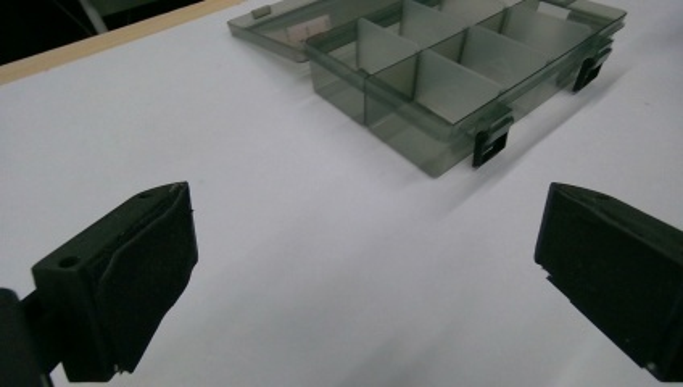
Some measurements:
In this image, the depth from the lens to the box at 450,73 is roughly 22 cm.
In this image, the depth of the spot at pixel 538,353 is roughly 14 cm.
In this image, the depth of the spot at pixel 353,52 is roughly 28 cm.
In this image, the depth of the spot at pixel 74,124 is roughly 26 cm.
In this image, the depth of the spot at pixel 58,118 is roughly 26 cm.
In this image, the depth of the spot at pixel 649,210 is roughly 19 cm.
